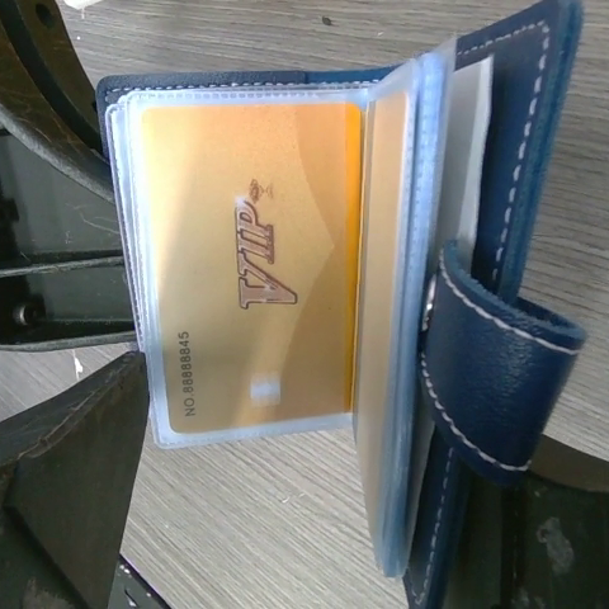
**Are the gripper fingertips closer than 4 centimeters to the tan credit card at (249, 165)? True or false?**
false

